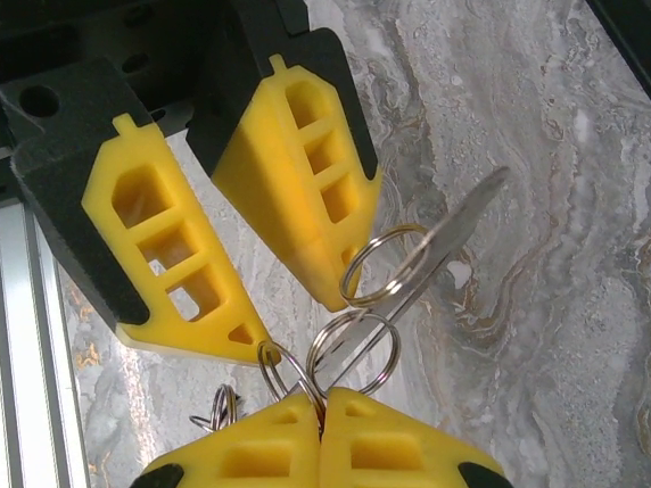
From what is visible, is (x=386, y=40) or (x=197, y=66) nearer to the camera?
(x=197, y=66)

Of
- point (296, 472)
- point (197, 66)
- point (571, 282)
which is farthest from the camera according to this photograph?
point (571, 282)

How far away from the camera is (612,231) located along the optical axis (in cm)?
35.8

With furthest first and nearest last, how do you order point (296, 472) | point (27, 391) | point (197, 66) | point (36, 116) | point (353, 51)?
1. point (353, 51)
2. point (27, 391)
3. point (197, 66)
4. point (36, 116)
5. point (296, 472)

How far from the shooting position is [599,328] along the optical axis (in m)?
0.332

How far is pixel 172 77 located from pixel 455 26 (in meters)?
0.383

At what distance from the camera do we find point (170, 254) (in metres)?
0.103

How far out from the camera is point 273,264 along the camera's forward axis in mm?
339

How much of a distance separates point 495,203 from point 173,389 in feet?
0.934

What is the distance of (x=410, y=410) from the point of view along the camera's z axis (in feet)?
1.011

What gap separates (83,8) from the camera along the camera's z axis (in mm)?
83

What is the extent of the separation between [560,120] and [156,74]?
38.0 centimetres

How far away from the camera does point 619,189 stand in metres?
0.371

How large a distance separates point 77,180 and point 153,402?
0.266 meters

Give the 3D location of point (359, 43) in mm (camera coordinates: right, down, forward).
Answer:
(31, -186, 413)

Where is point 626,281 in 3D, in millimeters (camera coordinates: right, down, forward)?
(231, 29, 345)

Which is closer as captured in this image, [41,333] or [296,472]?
[296,472]

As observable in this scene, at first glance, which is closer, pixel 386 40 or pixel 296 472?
pixel 296 472

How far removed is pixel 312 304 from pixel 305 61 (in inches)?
9.44

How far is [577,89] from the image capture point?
1.324 ft

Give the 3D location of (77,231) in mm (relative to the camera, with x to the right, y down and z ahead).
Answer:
(-45, -2, 79)

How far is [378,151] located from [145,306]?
31.3cm

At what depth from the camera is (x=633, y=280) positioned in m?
0.345
